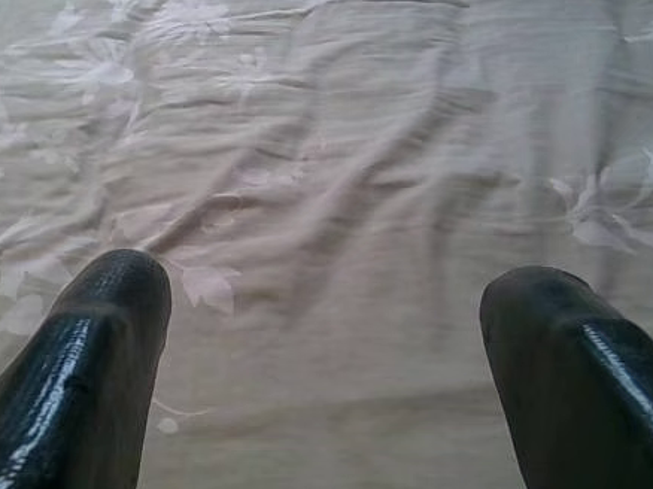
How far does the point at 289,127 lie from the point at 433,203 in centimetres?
12.3

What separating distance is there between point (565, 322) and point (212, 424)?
25.5 cm

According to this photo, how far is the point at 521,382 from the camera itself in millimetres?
92

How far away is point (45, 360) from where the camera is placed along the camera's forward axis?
64 millimetres

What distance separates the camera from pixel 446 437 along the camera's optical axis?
0.302 metres

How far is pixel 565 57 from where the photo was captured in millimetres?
502

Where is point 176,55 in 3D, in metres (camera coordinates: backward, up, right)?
(-0.499, 0.158, -0.127)

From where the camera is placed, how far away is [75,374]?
6.2 cm

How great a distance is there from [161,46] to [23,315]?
273 millimetres

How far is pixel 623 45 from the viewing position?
51.8 centimetres

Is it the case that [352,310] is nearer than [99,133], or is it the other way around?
[352,310]

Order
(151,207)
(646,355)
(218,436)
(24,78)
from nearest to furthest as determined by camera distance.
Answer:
(646,355), (218,436), (151,207), (24,78)

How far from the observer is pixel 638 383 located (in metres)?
0.066

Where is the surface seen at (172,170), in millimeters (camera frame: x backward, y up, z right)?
(-414, 52, -109)

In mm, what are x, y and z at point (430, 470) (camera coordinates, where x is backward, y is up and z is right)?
(-292, -110, 50)

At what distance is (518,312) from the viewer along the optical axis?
0.092 meters

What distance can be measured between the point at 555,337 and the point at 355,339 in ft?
0.852

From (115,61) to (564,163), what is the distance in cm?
35.9

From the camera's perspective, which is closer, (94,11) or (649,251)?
(649,251)

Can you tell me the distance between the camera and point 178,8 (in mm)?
545

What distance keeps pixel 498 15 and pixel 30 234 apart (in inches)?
16.87

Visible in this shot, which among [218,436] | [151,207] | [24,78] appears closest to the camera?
[218,436]
